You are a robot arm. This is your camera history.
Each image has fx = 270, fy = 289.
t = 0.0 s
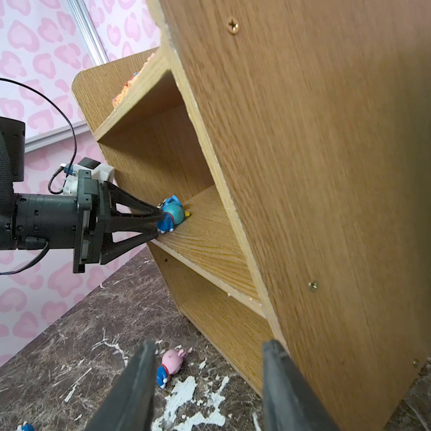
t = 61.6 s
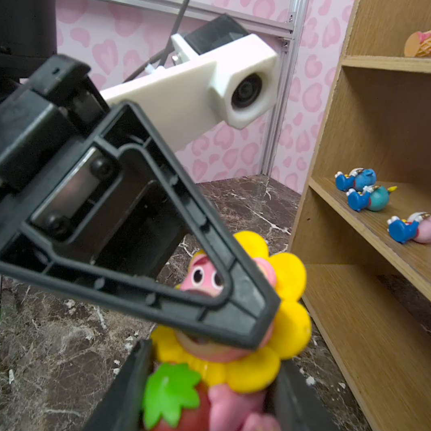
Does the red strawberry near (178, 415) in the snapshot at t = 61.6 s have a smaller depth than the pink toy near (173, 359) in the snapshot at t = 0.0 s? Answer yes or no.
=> yes
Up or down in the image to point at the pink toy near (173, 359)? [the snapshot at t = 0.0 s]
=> down
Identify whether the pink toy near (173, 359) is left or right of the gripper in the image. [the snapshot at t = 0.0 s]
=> left
